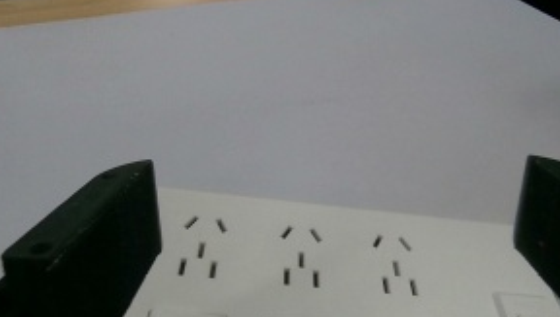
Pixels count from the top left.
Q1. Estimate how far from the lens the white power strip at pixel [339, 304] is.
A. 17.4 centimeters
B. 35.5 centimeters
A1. A. 17.4 centimeters

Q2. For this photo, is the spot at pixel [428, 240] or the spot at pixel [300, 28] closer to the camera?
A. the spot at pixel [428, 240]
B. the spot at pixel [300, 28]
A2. A. the spot at pixel [428, 240]

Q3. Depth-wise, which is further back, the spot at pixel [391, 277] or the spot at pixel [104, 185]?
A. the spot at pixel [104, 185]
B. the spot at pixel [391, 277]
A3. B. the spot at pixel [391, 277]

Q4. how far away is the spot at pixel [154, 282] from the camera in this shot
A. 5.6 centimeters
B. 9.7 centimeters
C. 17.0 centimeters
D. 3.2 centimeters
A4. C. 17.0 centimeters

